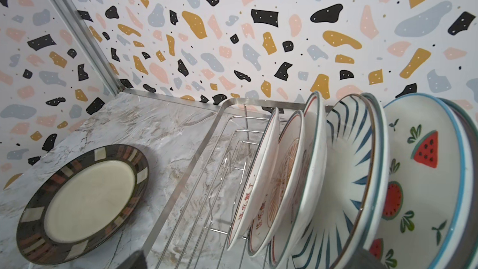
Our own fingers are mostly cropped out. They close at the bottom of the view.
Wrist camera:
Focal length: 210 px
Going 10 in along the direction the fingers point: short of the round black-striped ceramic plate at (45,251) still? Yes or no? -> No.
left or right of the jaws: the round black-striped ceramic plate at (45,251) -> left
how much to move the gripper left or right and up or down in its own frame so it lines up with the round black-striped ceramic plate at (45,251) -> Left: 12.8 in; down: 8.2 in.
